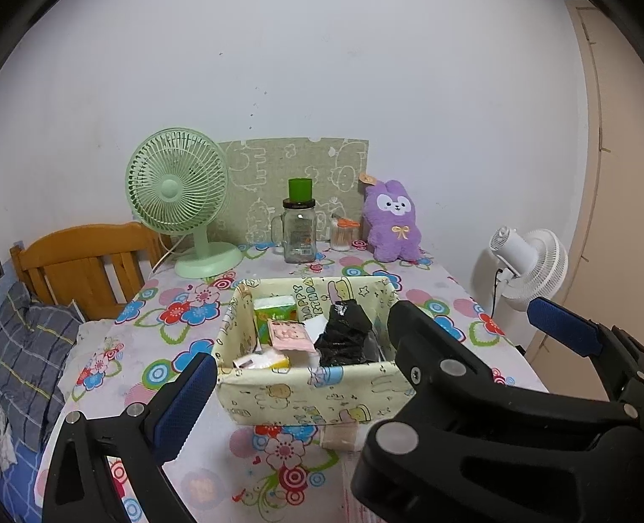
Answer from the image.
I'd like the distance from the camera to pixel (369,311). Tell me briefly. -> Approximately 34.5 cm.
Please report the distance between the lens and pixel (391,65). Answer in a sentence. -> It's about 53.0 cm away.
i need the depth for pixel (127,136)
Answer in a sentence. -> I'd say 51.4 cm.
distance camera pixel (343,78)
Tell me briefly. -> Depth: 54.3 cm.
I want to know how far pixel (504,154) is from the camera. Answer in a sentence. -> Pixel (504,154) sits about 65.8 cm away.
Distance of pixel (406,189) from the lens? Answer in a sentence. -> It's roughly 69.0 cm from the lens.
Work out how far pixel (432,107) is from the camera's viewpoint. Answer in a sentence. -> I'd say 58.9 cm.
